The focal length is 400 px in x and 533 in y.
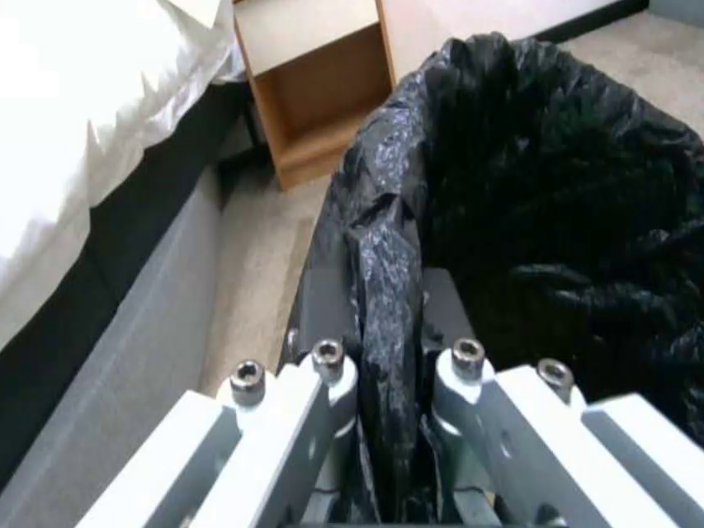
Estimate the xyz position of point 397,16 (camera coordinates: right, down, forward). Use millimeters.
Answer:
(150, -617, 1338)

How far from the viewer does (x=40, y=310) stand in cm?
44.0

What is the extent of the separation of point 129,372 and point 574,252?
1.823 ft

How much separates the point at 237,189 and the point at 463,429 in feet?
4.46

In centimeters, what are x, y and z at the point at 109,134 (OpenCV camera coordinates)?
(-32.5, -13.0, 52.0)

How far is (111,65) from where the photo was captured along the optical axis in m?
0.56

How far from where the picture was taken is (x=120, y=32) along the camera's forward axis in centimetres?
60.2

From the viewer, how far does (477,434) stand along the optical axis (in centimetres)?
8.9

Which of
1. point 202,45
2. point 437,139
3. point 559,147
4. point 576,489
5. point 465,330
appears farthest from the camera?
point 202,45

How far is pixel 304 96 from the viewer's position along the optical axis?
139.9cm

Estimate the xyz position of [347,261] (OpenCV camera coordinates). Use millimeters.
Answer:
(-2, 0, 118)

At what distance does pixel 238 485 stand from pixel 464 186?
142 mm

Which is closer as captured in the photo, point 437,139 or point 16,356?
point 437,139

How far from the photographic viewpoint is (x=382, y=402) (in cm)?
9.3

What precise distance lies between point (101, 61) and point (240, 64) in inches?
24.07

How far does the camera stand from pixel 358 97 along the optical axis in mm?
1389

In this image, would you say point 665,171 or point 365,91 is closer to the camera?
point 665,171

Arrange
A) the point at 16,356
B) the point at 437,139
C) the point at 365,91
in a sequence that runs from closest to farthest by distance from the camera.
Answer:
the point at 437,139, the point at 16,356, the point at 365,91

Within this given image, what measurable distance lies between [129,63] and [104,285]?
0.26 metres

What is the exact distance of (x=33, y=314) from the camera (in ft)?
1.35

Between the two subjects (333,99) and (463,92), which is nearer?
(463,92)

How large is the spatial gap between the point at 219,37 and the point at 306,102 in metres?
0.54

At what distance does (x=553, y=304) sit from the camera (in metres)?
0.20
